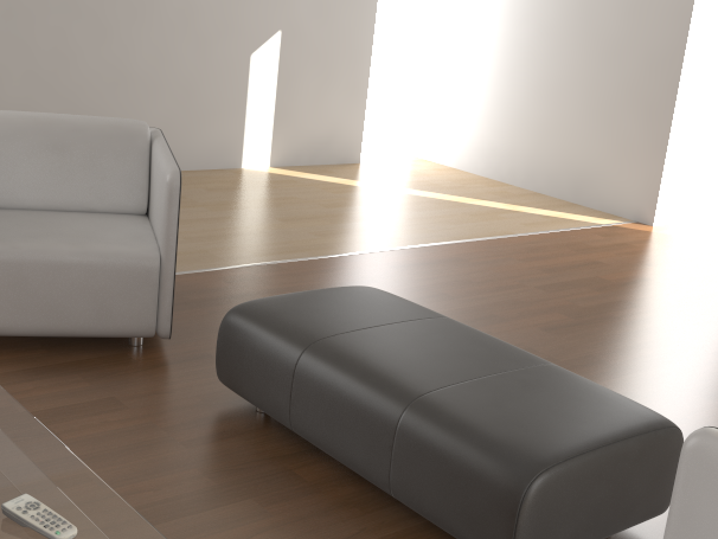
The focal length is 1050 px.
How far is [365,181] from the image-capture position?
7.13 metres

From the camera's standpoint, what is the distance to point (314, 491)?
2865 mm

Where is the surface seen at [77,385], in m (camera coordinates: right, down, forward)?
(-0.90, 0.37, 3.36)

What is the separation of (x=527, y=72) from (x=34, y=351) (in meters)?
4.74

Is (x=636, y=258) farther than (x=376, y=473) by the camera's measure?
Yes

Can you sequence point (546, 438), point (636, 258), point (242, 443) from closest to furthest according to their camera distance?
point (546, 438) → point (242, 443) → point (636, 258)

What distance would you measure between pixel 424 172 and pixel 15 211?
4.22 metres

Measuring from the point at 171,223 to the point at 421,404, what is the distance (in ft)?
4.20

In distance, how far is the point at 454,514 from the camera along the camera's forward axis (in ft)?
8.36

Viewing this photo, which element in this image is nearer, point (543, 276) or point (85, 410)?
point (85, 410)

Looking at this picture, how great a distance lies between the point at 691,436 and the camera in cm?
188

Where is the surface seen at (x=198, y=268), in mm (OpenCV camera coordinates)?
(-727, -6, 4754)

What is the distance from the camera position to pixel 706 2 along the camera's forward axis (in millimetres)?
6434

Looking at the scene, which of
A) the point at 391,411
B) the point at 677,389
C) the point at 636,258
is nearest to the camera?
the point at 391,411

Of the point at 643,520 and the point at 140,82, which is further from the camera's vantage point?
the point at 140,82

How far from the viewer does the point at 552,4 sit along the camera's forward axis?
717 cm

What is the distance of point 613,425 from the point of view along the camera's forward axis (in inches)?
104

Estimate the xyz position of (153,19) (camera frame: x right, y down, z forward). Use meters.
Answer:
(-1.26, -1.53, 6.39)

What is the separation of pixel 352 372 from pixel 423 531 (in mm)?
455

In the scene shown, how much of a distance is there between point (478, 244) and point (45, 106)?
2.63 m

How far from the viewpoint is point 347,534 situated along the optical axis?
2665mm

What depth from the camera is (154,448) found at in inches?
118

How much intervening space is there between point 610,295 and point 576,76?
2.48 meters
